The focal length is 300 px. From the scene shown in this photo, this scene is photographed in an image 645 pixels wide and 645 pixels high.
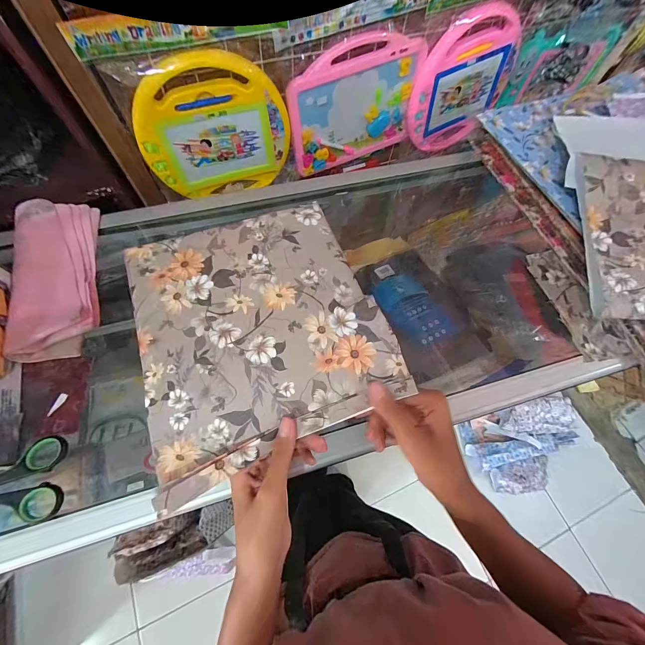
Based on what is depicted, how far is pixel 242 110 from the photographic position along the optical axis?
54.7 centimetres

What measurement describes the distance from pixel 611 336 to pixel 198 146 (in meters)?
0.726

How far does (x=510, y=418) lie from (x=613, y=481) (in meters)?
0.576

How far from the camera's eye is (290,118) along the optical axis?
1.972 ft

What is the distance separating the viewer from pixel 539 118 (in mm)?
479

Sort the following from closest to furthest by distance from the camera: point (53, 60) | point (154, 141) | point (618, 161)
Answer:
point (618, 161) < point (53, 60) < point (154, 141)

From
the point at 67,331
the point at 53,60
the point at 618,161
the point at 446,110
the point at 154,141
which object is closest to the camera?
the point at 67,331

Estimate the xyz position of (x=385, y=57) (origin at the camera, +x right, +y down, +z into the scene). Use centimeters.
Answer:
(12.0, -50.9, 57.5)

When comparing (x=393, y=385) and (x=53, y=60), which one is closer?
(x=393, y=385)

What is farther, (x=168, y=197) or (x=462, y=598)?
(x=168, y=197)

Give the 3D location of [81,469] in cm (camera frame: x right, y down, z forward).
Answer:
(-33.5, 20.4, 41.6)

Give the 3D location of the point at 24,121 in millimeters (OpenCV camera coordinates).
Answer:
(-584, -393, 586)

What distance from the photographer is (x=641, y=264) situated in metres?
0.345

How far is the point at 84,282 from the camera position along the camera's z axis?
35.7 cm

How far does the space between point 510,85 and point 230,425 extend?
992 millimetres

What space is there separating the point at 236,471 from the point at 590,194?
0.516 m

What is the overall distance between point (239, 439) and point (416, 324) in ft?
1.174

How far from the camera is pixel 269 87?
1.747 feet

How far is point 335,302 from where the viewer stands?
11.27 inches

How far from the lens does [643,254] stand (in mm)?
349

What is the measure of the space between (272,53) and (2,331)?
558 millimetres

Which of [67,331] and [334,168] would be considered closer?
[67,331]

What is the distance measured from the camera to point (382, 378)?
0.272m
